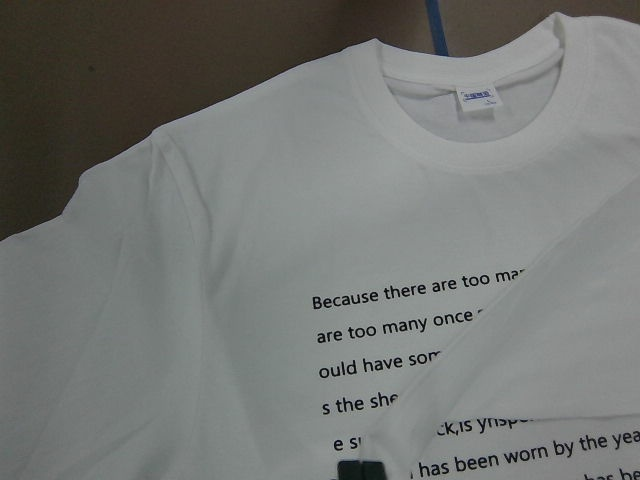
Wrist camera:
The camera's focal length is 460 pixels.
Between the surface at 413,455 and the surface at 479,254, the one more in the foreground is the surface at 413,455.
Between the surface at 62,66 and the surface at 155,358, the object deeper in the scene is the surface at 62,66.
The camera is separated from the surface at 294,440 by 11 in.
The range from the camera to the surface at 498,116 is 14 in.
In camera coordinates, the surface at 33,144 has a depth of 14 in.
